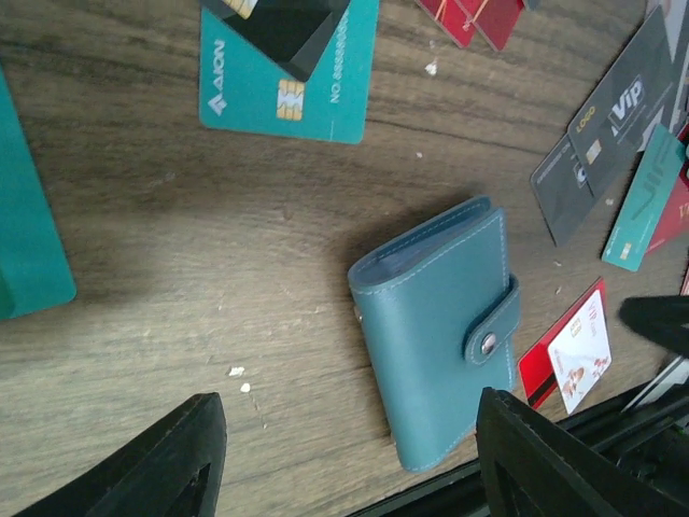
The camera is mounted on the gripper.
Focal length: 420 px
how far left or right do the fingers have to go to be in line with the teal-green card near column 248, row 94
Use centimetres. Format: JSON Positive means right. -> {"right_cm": -2.9}
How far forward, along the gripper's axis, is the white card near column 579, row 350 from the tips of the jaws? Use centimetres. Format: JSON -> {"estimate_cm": 15.7}
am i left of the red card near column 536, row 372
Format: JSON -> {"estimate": true}
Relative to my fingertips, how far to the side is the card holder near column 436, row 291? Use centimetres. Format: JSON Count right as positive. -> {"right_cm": 3.2}
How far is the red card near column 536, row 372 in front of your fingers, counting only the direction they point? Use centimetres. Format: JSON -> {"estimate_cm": 13.4}
